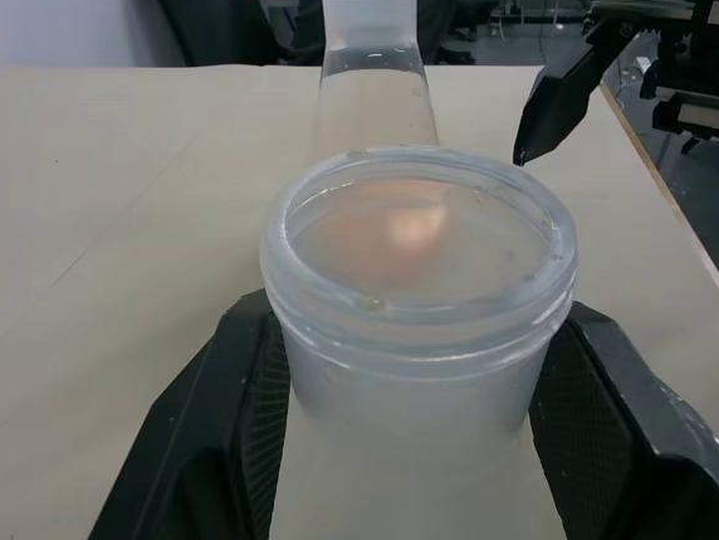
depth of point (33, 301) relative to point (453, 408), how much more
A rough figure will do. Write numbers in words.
twenty-one centimetres
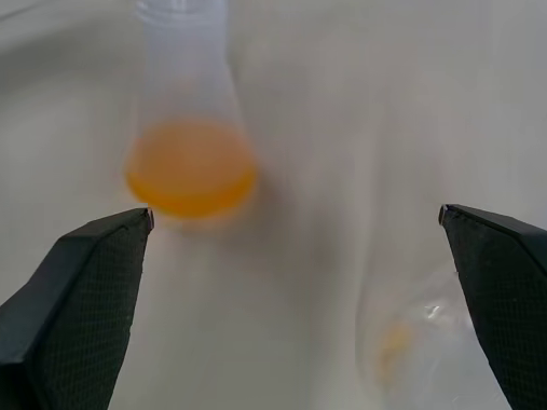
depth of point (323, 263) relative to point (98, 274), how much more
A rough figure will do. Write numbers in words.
seventeen centimetres
